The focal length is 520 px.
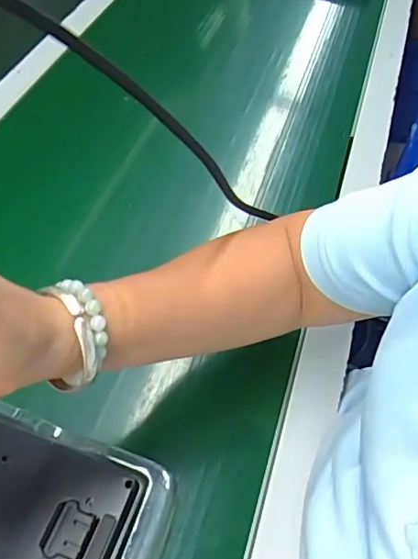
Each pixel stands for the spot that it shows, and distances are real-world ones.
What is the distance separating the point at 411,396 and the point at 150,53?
3.468ft

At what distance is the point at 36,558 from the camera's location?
0.32 meters

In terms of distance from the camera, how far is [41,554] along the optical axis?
324 mm

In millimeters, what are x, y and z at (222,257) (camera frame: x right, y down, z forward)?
(8, -14, 332)

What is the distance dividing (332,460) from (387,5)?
797 millimetres

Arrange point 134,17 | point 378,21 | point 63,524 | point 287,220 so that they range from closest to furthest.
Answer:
point 63,524, point 287,220, point 378,21, point 134,17

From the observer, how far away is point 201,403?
521mm

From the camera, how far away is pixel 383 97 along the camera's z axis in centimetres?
81.6

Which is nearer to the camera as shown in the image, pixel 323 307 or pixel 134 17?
pixel 323 307

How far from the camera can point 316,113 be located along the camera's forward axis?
0.69m

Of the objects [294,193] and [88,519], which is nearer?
[88,519]

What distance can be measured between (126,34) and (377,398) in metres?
0.94

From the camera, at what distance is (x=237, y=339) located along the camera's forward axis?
0.36m

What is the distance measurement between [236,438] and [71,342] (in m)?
0.31

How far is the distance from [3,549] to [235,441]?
0.817 ft

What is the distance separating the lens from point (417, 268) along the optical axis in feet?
0.96

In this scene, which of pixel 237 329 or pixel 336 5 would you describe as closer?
pixel 237 329

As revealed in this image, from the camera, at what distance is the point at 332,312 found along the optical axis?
385mm

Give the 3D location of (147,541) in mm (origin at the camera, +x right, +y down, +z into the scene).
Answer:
(-42, 174, 360)

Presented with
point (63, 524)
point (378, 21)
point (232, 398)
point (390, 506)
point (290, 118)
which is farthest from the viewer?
point (378, 21)

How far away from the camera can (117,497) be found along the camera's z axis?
0.34 meters

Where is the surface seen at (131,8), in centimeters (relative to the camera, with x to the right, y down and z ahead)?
(-14.5, -50.8, 94.6)
